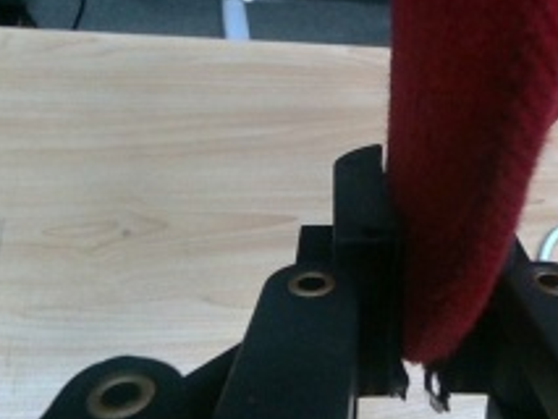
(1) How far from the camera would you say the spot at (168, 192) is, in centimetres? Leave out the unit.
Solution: 33.3
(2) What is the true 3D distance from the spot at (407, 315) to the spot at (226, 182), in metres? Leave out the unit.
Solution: 0.270
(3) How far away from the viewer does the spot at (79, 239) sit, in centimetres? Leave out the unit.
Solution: 30.3
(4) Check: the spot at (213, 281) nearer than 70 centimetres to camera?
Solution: Yes
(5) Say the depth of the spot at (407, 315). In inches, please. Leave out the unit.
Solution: 3.3
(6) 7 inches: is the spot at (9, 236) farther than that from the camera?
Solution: Yes
